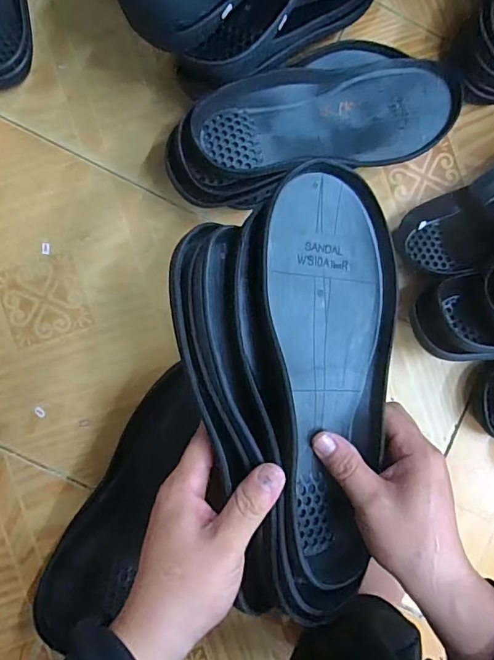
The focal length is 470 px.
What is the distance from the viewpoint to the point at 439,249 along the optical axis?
0.493 meters

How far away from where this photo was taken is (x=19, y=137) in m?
0.482

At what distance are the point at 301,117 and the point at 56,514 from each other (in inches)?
18.26

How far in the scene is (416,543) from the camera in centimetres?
28.8

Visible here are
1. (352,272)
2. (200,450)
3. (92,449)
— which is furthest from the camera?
(92,449)

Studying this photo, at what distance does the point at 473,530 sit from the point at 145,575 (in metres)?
0.390

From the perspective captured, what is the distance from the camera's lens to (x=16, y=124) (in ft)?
1.585

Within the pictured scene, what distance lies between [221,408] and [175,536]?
0.078 meters

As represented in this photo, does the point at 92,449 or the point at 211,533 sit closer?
the point at 211,533

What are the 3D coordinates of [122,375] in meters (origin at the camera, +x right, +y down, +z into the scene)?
(-0.130, 0.047, 0.490)

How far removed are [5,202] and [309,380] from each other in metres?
0.362

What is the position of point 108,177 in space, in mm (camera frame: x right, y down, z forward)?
(-144, -158, 488)

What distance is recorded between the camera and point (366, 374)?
34.1cm

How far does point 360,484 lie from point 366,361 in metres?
0.086

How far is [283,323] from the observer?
0.316 m

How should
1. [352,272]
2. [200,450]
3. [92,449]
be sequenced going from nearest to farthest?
[200,450] → [352,272] → [92,449]

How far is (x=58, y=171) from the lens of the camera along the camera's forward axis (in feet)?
1.582

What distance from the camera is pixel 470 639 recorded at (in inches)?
10.69

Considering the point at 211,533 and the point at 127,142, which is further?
the point at 127,142

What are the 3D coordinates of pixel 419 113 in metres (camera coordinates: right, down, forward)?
(0.167, -0.209, 0.452)

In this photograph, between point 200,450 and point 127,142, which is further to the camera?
point 127,142

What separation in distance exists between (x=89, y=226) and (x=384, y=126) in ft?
1.026

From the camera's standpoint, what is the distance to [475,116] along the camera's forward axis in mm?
522
